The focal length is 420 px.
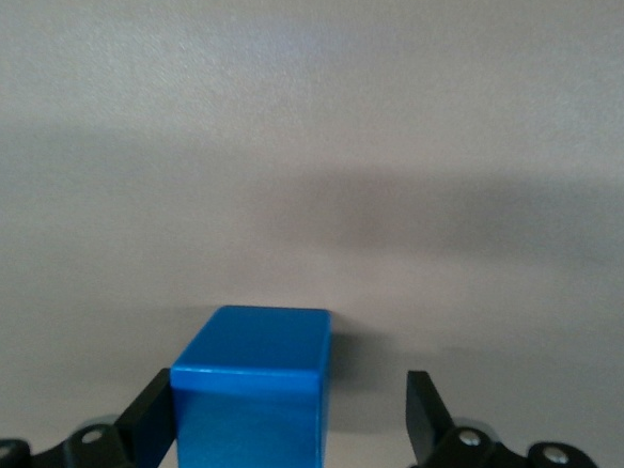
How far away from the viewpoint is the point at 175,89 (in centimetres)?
15.4

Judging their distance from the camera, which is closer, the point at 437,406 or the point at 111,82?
the point at 437,406

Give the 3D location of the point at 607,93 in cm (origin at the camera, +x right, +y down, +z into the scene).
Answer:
(10.3, -4.9, 14.0)

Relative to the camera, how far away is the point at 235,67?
150 mm

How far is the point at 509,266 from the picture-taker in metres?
0.157

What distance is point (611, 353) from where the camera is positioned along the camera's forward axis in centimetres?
16.1

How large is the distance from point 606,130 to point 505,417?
0.121 m

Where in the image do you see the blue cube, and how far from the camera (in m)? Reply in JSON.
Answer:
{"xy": [251, 398], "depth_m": 0.129}

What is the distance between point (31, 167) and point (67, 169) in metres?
0.015

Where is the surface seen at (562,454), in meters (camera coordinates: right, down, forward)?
(0.059, 0.052, 0.095)

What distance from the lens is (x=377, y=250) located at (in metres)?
0.161

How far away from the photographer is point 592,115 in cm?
14.2

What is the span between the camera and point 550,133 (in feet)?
0.475

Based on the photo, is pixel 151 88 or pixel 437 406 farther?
pixel 151 88

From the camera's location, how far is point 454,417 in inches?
6.89

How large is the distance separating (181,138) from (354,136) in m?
0.065

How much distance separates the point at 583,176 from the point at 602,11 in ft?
0.182

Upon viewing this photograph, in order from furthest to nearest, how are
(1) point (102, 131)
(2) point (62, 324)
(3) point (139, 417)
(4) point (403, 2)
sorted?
(2) point (62, 324) > (1) point (102, 131) > (4) point (403, 2) > (3) point (139, 417)
